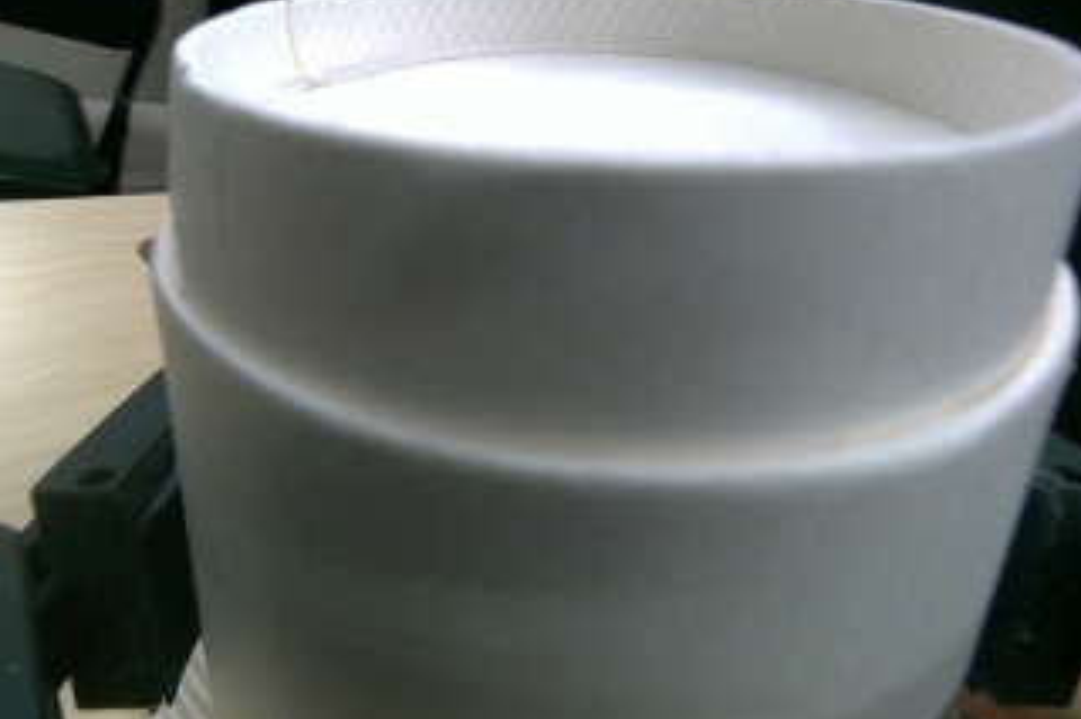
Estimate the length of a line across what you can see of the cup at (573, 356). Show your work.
Actual size ≈ 7.0 cm
Opposite edges: (167, 356), (1072, 356)
Size in the image = 1072 - 167 = 905 px
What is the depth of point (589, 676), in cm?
5.0
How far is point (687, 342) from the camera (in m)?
0.042
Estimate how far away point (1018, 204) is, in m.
0.044
